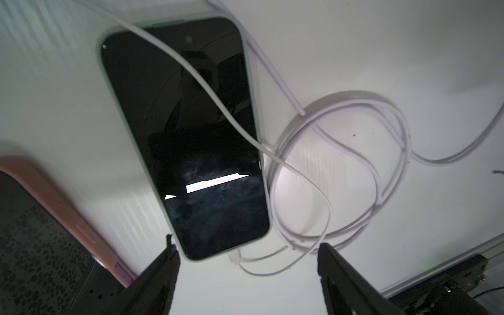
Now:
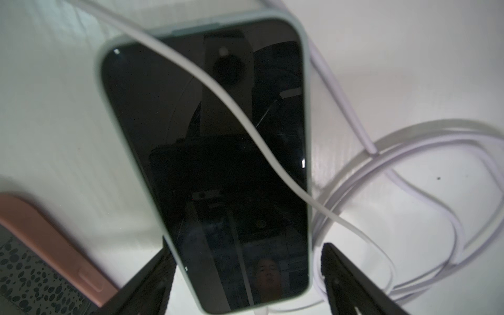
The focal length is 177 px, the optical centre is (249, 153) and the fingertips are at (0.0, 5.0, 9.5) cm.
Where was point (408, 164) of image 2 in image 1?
[329, 121]
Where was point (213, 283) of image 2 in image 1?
[192, 229]
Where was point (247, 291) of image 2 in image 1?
[221, 236]
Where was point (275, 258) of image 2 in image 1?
[241, 203]
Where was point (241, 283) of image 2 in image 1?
[215, 229]
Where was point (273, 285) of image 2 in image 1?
[241, 229]
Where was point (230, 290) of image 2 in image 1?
[207, 236]
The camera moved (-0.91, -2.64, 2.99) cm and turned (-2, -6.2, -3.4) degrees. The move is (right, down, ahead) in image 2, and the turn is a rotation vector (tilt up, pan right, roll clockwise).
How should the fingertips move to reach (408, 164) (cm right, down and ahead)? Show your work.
Match in image 1: (329, 121)
Lens distortion: small
With the camera's turn undone = (329, 121) rotated by (2, 6.2, 3.4) degrees = (356, 118)
Parallax in x = 356 - 408 = -52 px
Pixels from centre = 356 - 249 = 107 px
Depth = (focal length * move right - pixels from centre * move ahead) / parallax = (177 * (-0.91) - 107 * 2.99) / (-52) = (-161.07 - 319.93) / (-52) = -481 / (-52) = 9.2 cm
Right of the camera = (x - centre x) * depth / focal length = (408 - 249) * 9.2 / 177 = 8.3 cm
Down from the camera = (y - centre y) * depth / focal length = (164 - 153) * 9.2 / 177 = 0.6 cm
From the fingertips = (right, down, depth) - fingertips = (8.3, 0.6, 9.2) - (0.0, 5.0, 9.5) = (8.3, -4.4, -0.3) cm
Between the fingers? no
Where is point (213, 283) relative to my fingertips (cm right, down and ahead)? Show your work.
Match in image 1: (192, 229)
Lens distortion: small
With the camera's turn undone = (192, 229) rotated by (2, 6.2, 3.4) degrees = (209, 217)
Parallax in y = 217 - 283 = -66 px
Pixels from centre = 217 - 153 = 64 px
Depth = (focal length * move down - pixels from centre * move ahead) / parallax = (177 * (-2.64) - 64 * 2.99) / (-66) = (-467.28 - 191.36) / (-66) = -658.64 / (-66) = 10.0 cm
Right of the camera ~ -2.1 cm
Down from the camera ~ 6.9 cm
From the fingertips = (right, down, depth) - fingertips = (-2.1, 6.9, 10.0) - (0.0, 5.0, 9.5) = (-2.1, 1.9, 0.5) cm
Between the fingers? no
